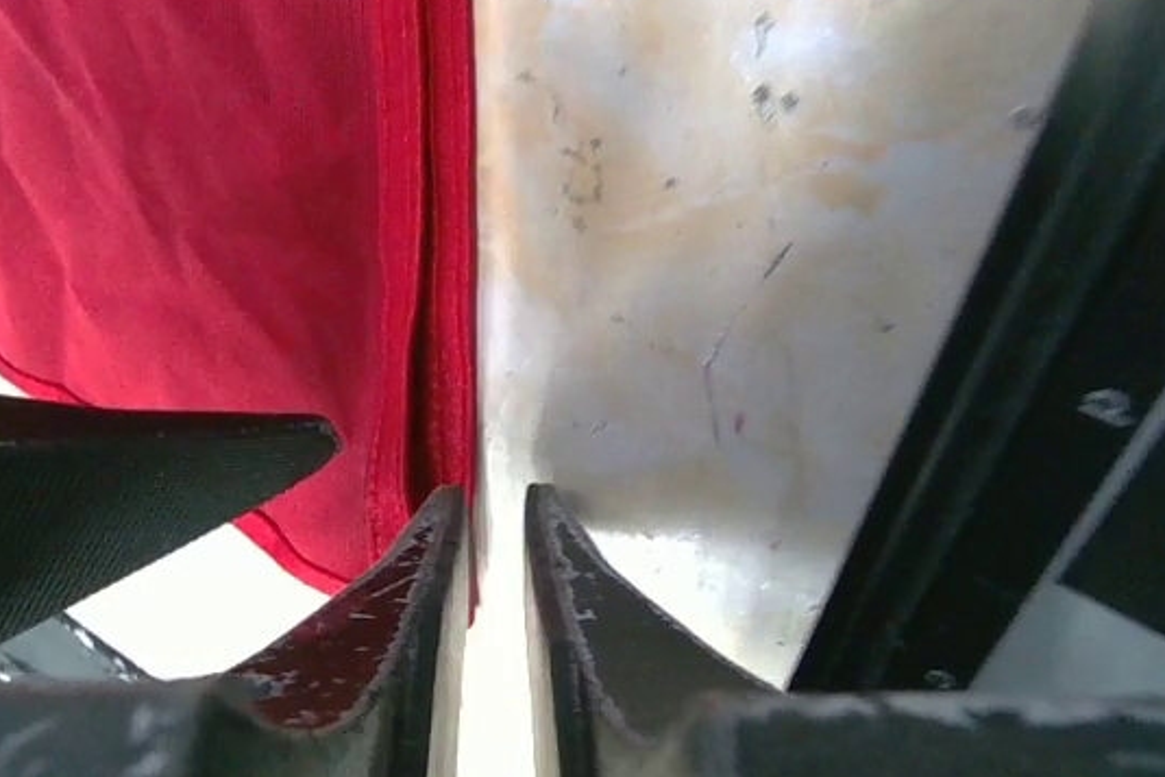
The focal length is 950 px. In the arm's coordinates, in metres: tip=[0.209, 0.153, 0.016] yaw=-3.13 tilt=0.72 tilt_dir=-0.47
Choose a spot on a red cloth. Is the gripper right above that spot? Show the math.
Red cloth: at (75, 72)
Going straight down, the gripper lands at: (518, 486)
Error right in the image ≈ -0.100 m
Error up in the image ≈ 0.051 m
Image right, in the arm's axes = (cos(yaw), sin(yaw)) = (cos(-3.13), sin(-3.13)) = (-1.000, -0.012)
Image up, in the arm's axes = (-sin(yaw), cos(yaw)) = (0.012, -1.000)
Move = error right * image right + error up * image up = -0.100 * (-1.000, -0.012) + 0.051 * (0.012, -1.000) = (0.101, -0.050) m
Goal = tip + move = (0.209, 0.153) + (0.101, -0.050) = (0.310, 0.103) m
Distance to move = sqrt(0.101^2 + (-0.050)^2) = 0.113 m
Lined up (within 0.02 m)? 0.113 >= 0.02, so no
